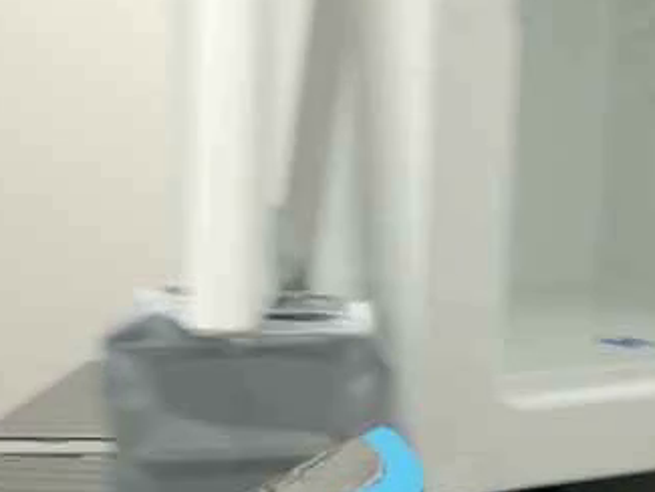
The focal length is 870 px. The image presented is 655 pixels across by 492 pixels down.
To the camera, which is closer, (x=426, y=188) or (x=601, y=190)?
(x=426, y=188)

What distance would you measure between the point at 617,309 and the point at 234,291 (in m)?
0.36

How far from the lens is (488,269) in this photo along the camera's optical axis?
1.034ft

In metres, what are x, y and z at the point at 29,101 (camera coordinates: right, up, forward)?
(-0.381, 0.183, 1.129)

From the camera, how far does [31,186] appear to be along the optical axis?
1136mm

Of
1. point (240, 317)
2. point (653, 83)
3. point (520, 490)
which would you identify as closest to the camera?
point (240, 317)

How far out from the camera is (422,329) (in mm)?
308

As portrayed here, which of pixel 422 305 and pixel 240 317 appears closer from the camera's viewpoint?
pixel 240 317

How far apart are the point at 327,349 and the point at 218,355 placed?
0.03 metres

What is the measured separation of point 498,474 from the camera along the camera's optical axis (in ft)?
1.05

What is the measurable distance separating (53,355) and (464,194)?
0.95 metres

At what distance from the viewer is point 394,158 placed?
0.32 m

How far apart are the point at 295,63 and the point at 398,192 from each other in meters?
0.08

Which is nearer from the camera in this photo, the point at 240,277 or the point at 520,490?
the point at 240,277

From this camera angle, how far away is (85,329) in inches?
44.90

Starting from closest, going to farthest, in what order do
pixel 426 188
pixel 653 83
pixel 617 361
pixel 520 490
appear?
pixel 426 188 < pixel 520 490 < pixel 617 361 < pixel 653 83

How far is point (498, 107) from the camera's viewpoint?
312 mm

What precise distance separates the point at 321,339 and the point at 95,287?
91.1 cm

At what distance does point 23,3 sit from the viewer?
3.686ft

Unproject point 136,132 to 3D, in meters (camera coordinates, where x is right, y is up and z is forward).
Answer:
(-0.241, 0.143, 1.112)

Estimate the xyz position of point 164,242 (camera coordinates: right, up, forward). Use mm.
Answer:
(-209, 4, 1116)

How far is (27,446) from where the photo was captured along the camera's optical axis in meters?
0.52

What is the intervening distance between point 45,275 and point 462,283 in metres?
0.93
